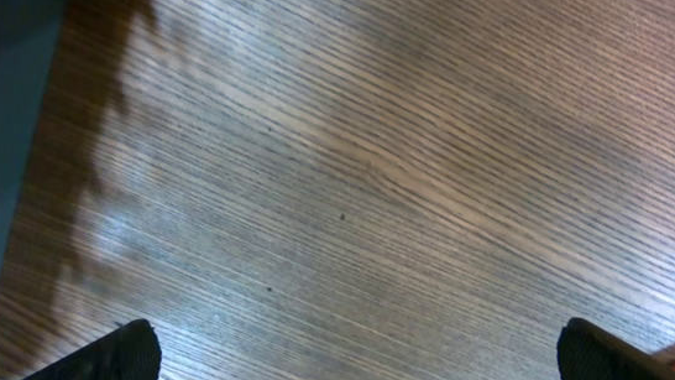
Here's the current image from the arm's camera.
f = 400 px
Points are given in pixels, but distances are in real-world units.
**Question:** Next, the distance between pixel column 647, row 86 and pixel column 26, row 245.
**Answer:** Somewhere around 26 cm.

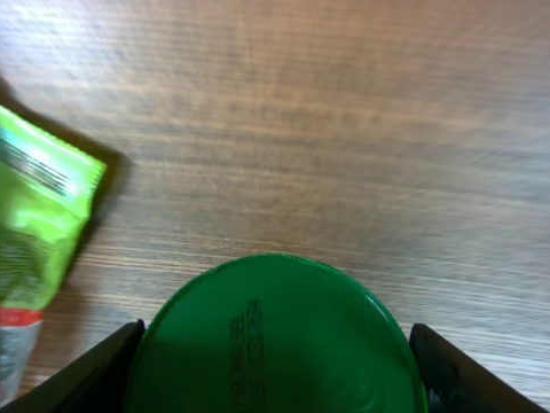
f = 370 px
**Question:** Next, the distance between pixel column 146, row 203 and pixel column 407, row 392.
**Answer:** Somewhere around 12 cm.

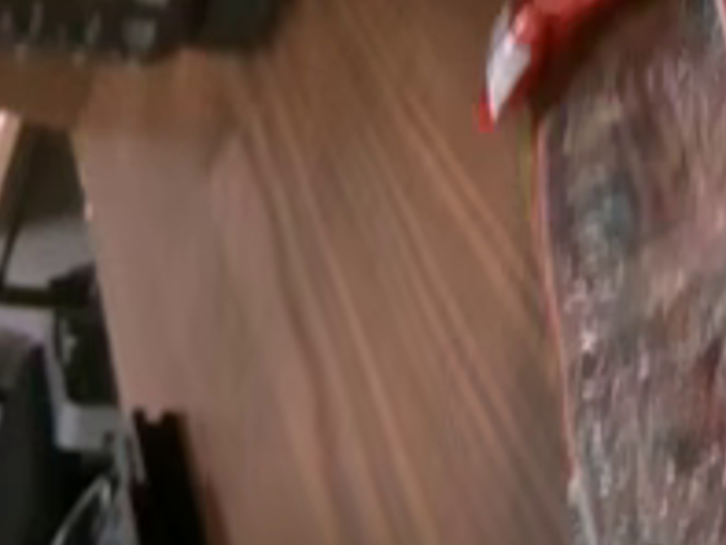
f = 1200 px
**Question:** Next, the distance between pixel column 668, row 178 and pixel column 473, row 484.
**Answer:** Somewhere around 13 cm.

